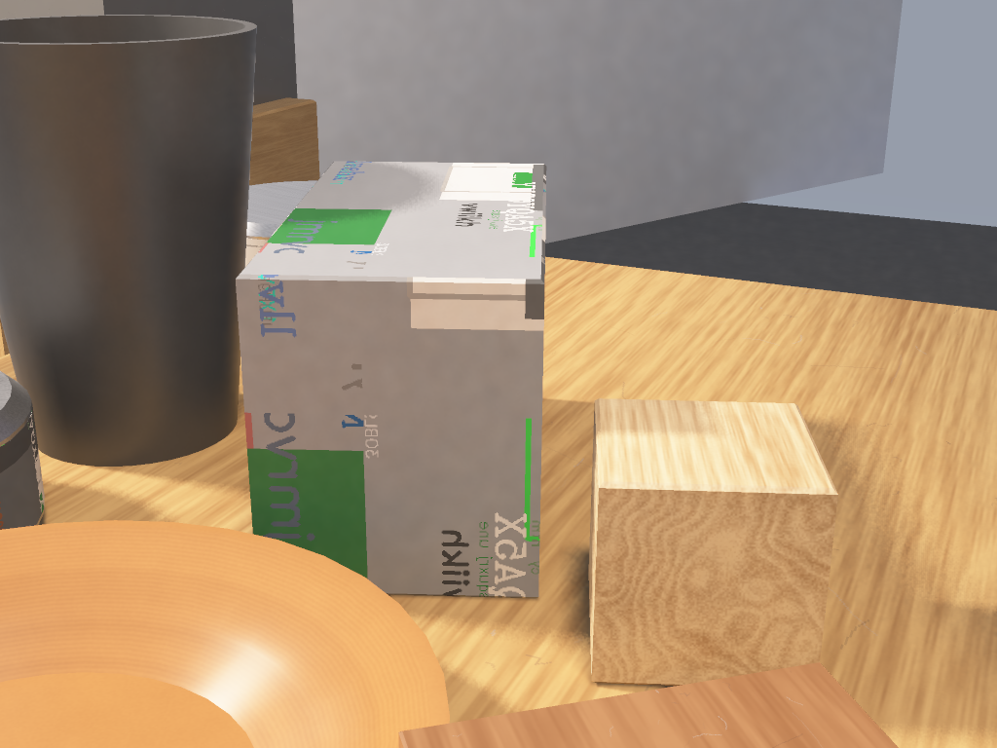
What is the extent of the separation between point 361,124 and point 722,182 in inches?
65.20

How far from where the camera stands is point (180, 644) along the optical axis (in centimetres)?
24.9

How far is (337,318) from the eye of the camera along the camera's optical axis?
0.853 ft

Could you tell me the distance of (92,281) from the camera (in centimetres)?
32.2

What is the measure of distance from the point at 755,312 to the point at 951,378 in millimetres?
87

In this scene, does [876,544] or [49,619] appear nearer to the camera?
[49,619]

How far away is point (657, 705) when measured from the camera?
0.17m

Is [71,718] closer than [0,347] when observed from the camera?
Yes

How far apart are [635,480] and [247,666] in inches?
3.22

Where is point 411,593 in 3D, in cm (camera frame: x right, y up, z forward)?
(-1.9, -4.9, 28.2)

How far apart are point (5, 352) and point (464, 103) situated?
2.57 metres

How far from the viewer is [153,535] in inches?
10.49

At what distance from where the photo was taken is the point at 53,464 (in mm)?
348

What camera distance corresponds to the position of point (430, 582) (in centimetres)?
28.1

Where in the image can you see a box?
(402, 375)

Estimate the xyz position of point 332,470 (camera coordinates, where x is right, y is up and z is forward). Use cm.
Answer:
(-3.6, -2.1, 27.2)

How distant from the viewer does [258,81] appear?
196.9 centimetres

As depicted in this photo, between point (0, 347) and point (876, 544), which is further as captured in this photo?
point (0, 347)
